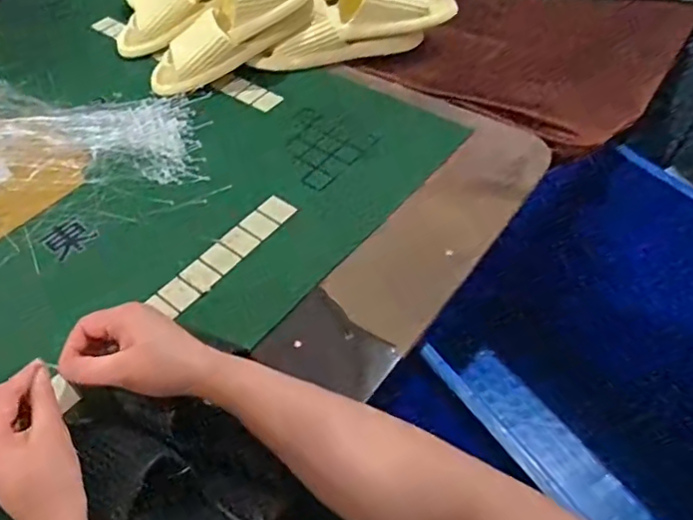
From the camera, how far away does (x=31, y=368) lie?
0.41 meters

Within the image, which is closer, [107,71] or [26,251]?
[26,251]

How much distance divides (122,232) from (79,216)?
0.07 meters

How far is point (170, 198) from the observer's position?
2.148 ft

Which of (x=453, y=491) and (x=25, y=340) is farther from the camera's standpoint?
(x=25, y=340)

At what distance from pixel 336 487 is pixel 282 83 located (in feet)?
1.91

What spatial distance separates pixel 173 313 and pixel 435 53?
55.3 cm

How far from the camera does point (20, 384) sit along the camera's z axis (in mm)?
400

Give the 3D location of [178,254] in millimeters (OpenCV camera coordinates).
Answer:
(-185, -7, 603)

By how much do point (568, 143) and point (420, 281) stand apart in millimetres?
286

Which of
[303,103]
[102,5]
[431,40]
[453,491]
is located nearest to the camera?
[453,491]

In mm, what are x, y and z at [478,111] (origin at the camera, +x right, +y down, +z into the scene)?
(160, -189, 773)

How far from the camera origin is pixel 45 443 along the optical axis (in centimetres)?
38.7

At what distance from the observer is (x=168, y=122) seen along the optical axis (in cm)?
71.6

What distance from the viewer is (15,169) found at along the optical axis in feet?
2.23

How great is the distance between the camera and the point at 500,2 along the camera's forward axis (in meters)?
1.01

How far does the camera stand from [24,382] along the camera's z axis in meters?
0.40

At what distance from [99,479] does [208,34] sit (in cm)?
57.9

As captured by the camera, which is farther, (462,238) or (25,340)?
(462,238)

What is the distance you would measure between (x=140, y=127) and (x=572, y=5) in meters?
0.73

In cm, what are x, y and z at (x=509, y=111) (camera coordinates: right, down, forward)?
(19.7, -18.7, 77.3)

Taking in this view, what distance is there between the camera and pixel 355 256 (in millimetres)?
676

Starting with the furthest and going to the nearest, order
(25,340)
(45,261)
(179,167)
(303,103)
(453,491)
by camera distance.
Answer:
1. (303,103)
2. (179,167)
3. (45,261)
4. (25,340)
5. (453,491)
